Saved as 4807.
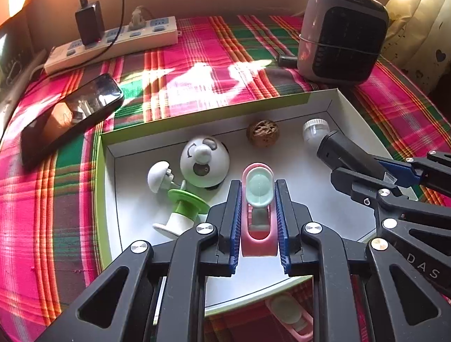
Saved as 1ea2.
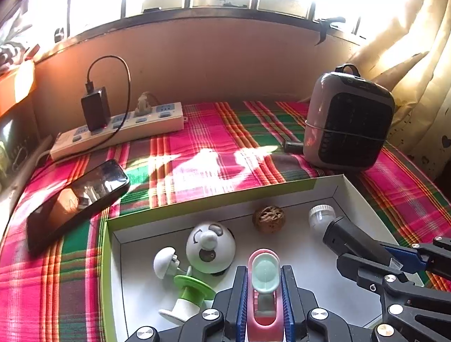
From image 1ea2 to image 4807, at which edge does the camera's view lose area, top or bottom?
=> top
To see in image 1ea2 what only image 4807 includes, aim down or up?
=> down
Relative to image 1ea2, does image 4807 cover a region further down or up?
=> down
